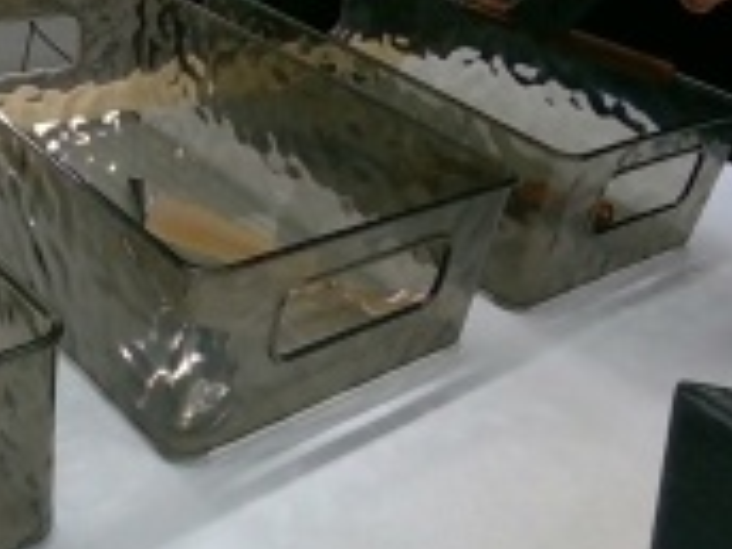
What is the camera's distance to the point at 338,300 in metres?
0.401

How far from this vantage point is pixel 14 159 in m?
0.323

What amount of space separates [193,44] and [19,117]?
0.334 ft

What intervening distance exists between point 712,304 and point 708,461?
0.399 meters

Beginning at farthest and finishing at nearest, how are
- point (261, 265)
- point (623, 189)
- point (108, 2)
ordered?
1. point (108, 2)
2. point (623, 189)
3. point (261, 265)

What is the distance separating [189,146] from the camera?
19.88 inches

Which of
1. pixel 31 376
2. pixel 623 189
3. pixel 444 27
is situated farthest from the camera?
pixel 444 27

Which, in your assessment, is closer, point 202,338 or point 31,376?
point 31,376

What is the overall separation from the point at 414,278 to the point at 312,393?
0.094m

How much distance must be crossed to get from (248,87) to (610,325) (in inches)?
8.08

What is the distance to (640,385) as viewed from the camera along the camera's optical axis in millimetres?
397

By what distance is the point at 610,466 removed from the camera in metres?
0.347

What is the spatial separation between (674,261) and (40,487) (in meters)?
0.361

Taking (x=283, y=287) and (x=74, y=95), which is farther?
(x=74, y=95)

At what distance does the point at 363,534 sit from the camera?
0.292m

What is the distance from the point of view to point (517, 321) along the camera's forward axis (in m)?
0.422

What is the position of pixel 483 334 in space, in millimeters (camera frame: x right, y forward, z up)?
(49, 408, -26)

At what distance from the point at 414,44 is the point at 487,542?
40.0 centimetres

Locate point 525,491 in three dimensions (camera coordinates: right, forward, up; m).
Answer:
(0.055, 0.326, -0.076)

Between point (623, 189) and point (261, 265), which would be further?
point (623, 189)

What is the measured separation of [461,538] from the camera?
11.81 inches

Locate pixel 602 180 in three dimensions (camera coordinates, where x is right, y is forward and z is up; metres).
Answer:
(0.099, 0.417, 0.039)

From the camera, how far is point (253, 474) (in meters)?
0.305
